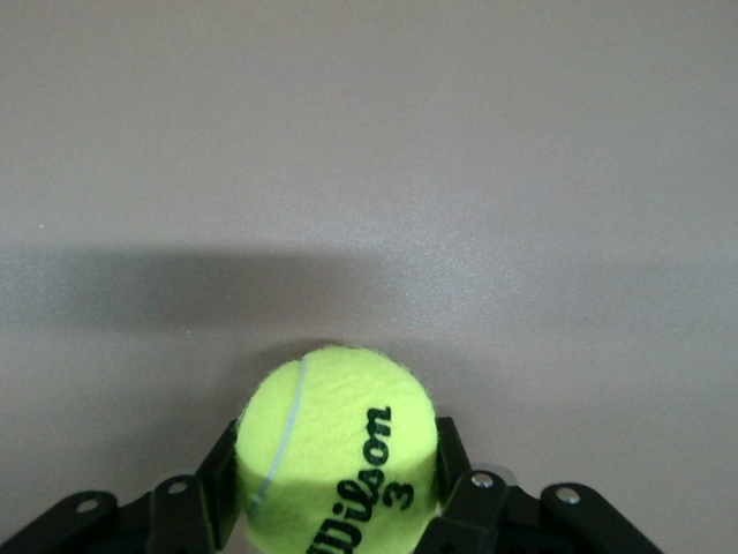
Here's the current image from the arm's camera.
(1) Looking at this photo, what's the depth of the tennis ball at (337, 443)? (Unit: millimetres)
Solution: 121
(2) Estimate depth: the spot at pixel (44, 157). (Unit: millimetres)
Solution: 157
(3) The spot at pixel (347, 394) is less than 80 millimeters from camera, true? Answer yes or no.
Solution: no
